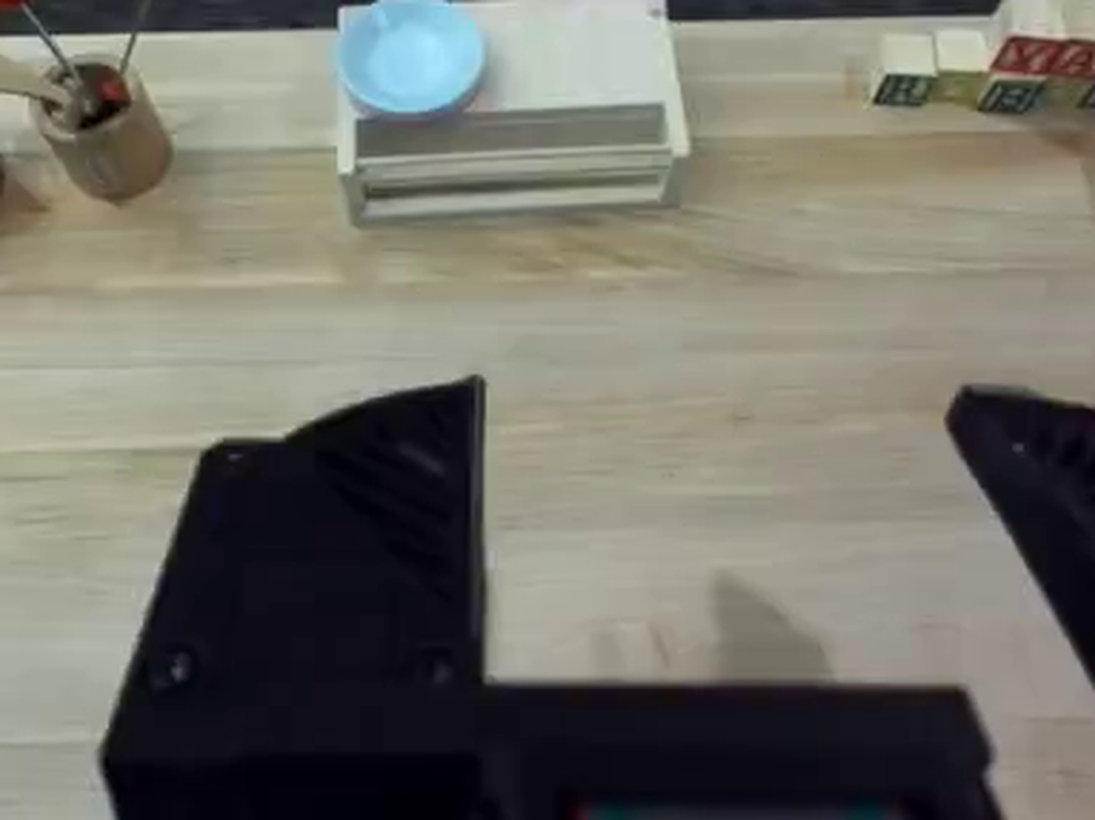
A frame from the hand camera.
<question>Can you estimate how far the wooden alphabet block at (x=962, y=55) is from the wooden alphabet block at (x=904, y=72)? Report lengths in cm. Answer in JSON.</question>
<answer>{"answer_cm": 3.5}</answer>
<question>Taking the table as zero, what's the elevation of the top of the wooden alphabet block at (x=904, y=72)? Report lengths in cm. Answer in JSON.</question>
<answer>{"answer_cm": 2.9}</answer>
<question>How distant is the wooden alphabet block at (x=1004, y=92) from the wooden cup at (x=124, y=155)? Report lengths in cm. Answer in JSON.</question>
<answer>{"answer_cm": 50.4}</answer>
